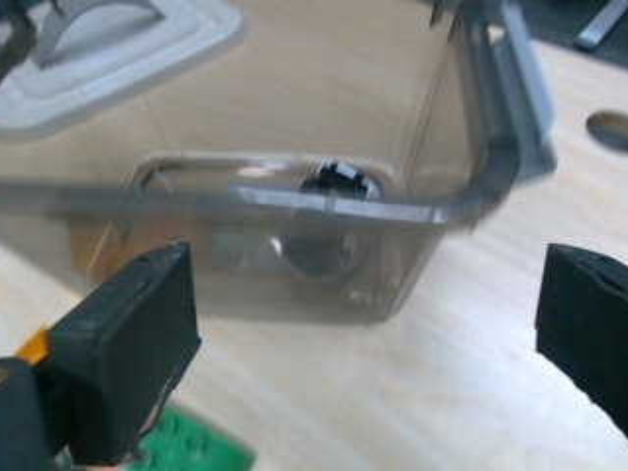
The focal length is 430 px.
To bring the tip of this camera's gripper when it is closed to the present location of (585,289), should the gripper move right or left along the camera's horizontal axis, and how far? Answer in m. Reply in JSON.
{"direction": "right", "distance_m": 0.038}

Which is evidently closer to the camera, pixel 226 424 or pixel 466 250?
pixel 226 424

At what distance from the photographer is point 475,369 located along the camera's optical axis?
0.226 metres

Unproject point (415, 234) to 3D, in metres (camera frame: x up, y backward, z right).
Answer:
(0.000, -0.126, 0.030)

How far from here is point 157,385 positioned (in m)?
0.077

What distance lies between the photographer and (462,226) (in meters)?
0.125

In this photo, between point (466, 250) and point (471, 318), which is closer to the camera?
point (471, 318)

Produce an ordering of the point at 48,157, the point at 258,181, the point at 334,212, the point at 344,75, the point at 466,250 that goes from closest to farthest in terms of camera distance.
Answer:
1. the point at 334,212
2. the point at 466,250
3. the point at 258,181
4. the point at 48,157
5. the point at 344,75

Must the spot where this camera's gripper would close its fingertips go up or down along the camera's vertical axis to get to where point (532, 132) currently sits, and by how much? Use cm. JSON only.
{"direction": "up", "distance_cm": 4.2}

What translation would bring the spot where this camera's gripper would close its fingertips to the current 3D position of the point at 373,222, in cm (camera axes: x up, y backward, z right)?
(1.0, -1.3, 0.5)

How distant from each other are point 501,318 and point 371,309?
7.7 centimetres

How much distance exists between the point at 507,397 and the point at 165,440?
17.1 centimetres

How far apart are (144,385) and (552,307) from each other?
3.14 inches

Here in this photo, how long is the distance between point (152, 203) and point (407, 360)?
0.161 meters

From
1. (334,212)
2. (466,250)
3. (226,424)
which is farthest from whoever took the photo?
(466,250)

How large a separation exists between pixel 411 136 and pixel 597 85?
0.179 m

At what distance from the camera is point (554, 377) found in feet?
0.727

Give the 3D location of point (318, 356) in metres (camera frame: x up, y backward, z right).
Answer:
(-0.066, -0.234, 0.003)

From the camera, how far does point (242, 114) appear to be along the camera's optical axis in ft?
1.143

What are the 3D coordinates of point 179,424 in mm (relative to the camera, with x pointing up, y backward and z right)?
(-90, -205, -64)

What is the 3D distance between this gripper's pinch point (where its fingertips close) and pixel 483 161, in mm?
59

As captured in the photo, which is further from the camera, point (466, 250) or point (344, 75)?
point (344, 75)

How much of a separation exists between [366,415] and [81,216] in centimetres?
16.1

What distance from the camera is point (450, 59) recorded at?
0.668ft

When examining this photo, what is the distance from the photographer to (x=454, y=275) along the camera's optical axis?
25.8 cm

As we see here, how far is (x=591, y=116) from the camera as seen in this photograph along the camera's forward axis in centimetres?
33.7

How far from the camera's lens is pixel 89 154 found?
33.0cm
